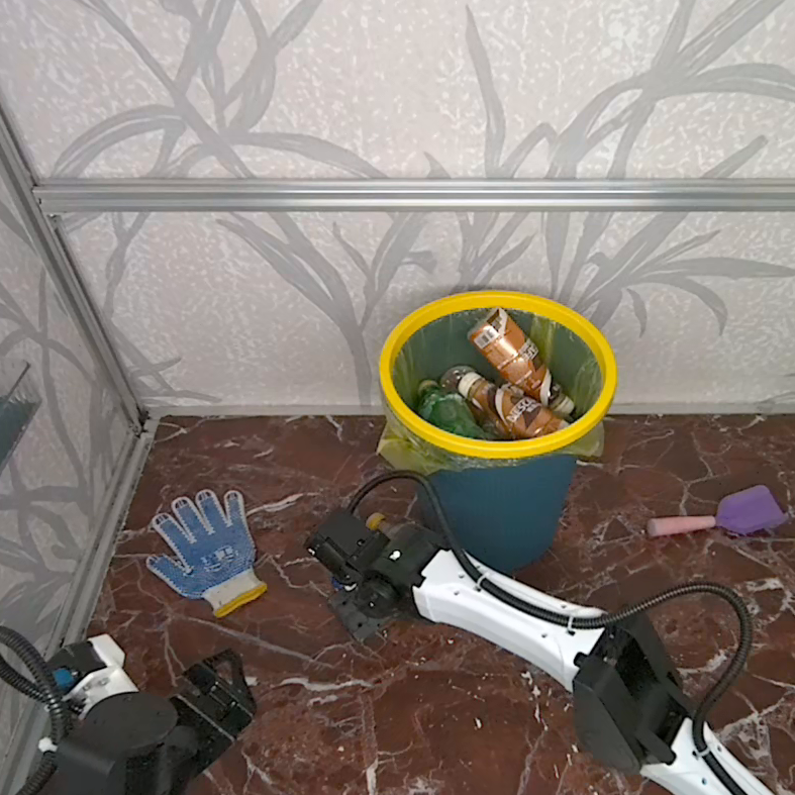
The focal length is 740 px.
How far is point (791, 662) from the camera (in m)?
0.96
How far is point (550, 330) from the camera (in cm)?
95.7
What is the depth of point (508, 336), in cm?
93.3
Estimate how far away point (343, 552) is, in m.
0.78
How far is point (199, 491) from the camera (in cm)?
113.4
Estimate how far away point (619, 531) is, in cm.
109.5
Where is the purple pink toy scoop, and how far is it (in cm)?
(747, 511), 110.2 cm
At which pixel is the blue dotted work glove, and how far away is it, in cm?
(217, 564), 104.5 cm
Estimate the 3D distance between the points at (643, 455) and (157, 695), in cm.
86.8
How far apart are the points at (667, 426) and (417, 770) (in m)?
0.68
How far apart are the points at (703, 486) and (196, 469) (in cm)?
79.1
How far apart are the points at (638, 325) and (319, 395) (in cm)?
53.6
